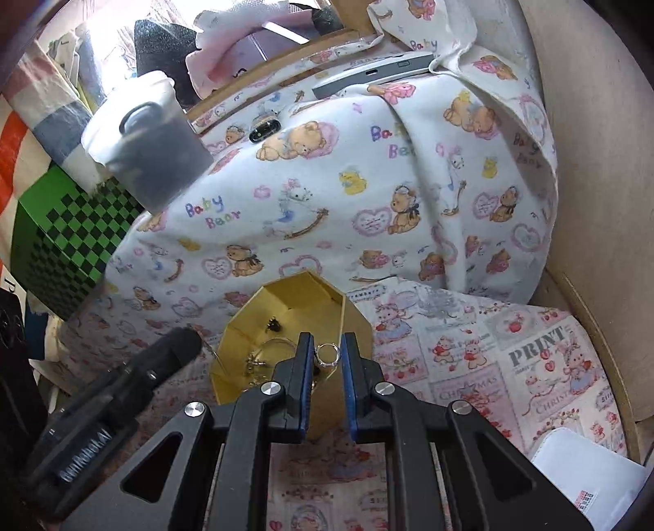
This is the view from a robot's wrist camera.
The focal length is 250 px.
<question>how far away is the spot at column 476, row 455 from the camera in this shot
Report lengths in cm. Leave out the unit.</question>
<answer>4.5</answer>
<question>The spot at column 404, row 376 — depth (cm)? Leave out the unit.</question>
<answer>15.9</answer>
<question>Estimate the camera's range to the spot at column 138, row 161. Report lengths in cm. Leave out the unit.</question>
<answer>13.8</answer>
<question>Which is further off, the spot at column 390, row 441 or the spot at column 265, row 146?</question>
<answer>spot at column 265, row 146</answer>
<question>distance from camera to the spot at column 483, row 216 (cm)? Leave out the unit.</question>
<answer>17.8</answer>
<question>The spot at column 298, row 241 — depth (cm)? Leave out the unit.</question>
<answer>18.6</answer>
